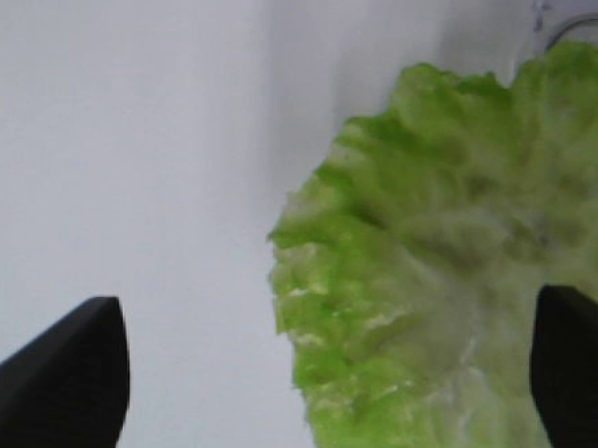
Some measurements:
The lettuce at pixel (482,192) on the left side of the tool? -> No.
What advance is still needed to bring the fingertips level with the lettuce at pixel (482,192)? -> 1.7 centimetres.
